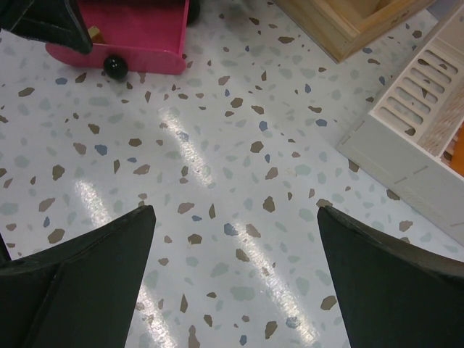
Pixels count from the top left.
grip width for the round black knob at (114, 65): 2.8 centimeters
